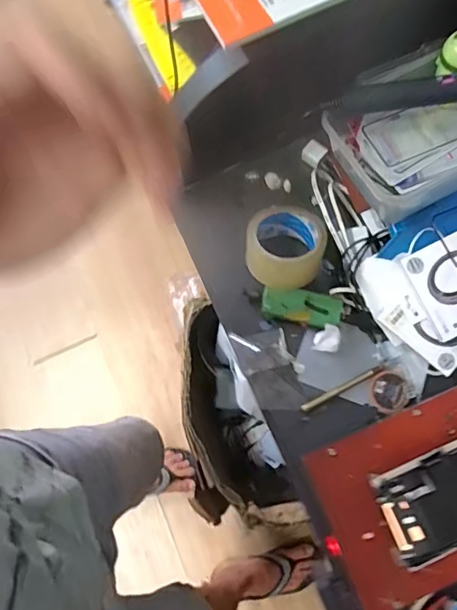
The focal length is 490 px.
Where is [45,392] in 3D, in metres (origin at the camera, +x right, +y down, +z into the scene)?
(-0.505, 0.241, 1.475)

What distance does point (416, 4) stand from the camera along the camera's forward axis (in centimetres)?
51.6

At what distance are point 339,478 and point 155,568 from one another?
36.97 inches

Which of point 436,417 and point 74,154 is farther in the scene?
point 436,417

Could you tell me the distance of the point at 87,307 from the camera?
1454 millimetres

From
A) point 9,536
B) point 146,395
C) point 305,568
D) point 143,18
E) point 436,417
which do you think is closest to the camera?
point 9,536

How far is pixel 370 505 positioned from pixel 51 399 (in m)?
1.16

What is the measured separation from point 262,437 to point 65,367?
611mm

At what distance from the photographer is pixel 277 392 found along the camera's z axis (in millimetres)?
616

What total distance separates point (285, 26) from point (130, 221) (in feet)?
3.10

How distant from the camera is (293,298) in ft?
1.99

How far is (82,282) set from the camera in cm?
142.7

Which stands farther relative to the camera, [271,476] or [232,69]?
[271,476]

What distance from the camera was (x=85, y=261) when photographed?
1.40 m

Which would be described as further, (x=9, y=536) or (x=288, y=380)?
(x=288, y=380)

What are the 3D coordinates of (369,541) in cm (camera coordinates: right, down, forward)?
(14.0, 23.1, 48.9)

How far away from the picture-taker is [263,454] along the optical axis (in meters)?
1.23

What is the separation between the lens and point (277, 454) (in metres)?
1.23

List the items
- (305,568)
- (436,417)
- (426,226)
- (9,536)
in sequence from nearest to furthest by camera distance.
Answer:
(9,536), (436,417), (426,226), (305,568)

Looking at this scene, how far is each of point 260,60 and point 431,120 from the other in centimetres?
23.8

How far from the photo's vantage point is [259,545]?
4.185ft

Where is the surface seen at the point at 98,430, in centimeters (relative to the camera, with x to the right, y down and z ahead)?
(-19.1, 18.7, 78.7)

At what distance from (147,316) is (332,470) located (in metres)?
1.01
